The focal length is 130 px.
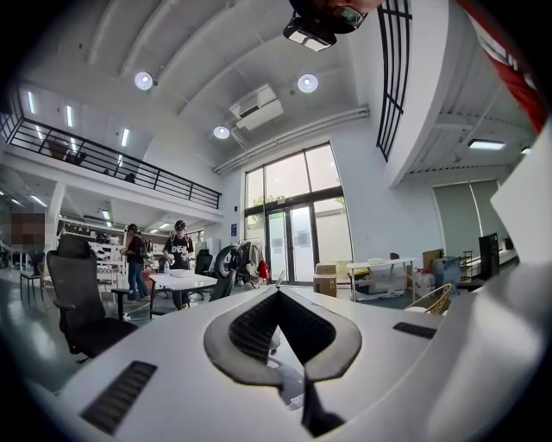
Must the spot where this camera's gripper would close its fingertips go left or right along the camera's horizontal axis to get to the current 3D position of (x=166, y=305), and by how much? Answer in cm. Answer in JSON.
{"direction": "left", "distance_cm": 241.3}

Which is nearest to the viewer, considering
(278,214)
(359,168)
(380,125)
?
(380,125)

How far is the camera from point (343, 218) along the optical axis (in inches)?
142.22

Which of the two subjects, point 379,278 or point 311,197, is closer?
point 379,278

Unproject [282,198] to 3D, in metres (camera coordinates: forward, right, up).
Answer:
(4.562, 0.194, 0.852)

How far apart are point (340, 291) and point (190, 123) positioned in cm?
798.0

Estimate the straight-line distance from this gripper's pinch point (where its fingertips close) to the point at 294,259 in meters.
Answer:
4.262

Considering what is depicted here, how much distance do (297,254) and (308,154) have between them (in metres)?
3.551

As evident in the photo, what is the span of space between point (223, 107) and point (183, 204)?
3867 mm

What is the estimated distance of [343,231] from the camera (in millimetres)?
3568

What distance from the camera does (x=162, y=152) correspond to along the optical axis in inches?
136.76

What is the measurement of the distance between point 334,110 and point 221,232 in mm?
6458

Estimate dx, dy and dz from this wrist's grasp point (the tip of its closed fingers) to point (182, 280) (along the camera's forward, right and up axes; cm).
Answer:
(133.3, -127.5, -71.3)

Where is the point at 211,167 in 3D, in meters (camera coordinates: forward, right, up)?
(5.299, -2.955, 2.502)

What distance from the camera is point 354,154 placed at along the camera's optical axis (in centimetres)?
333.0

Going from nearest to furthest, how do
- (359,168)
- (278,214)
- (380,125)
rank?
(380,125), (359,168), (278,214)

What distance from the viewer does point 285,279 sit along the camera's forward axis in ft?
13.806

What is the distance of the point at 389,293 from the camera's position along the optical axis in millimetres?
2123

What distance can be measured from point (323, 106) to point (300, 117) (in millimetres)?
968

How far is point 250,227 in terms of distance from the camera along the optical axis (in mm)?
5071

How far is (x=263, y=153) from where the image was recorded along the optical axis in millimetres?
4785

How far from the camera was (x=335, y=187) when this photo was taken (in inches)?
147.61

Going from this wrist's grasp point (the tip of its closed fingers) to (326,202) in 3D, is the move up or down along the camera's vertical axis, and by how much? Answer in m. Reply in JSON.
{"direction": "up", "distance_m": 0.699}

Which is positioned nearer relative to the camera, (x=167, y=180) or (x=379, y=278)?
(x=379, y=278)

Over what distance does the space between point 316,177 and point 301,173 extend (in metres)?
0.562

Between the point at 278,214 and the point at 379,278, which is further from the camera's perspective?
the point at 278,214

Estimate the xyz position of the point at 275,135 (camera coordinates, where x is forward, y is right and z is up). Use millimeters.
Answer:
(4500, -55, 3414)
